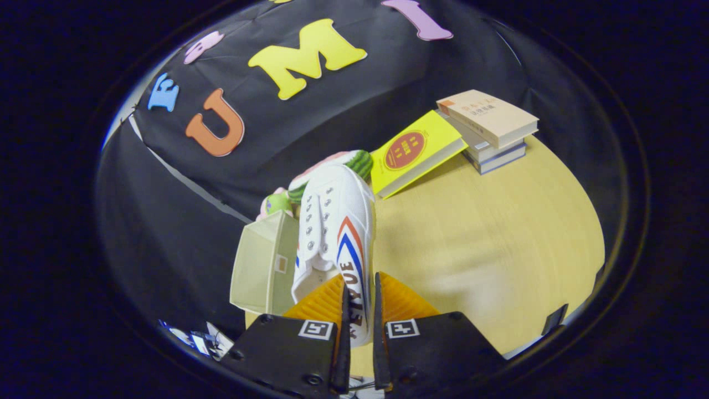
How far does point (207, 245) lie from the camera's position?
70.5cm

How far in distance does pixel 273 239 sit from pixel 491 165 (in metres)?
0.650

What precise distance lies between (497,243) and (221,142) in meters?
1.054

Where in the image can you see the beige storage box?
[266,266]

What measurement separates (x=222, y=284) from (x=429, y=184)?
112.3cm

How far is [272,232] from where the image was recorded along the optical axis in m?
0.469

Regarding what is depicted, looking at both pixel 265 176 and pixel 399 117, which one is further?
pixel 265 176

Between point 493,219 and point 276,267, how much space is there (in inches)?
17.55

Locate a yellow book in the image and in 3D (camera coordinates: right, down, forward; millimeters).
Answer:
(415,152), at (135, -152, 414)

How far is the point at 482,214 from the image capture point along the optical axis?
326 mm

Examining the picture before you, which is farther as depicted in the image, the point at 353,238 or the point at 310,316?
the point at 353,238

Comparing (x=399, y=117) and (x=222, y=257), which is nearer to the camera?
(x=399, y=117)

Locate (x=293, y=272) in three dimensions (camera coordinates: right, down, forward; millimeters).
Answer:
(-136, 155, 330)

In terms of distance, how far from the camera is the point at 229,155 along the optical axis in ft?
2.189

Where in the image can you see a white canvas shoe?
(338, 221)

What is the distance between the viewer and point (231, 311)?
657mm

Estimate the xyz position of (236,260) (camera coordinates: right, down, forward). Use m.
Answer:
(-0.328, 0.163, 0.381)

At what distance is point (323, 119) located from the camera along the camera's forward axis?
1.993 ft

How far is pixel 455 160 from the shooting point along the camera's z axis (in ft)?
1.457

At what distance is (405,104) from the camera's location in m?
0.569

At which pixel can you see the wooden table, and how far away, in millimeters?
(487,249), 277 millimeters
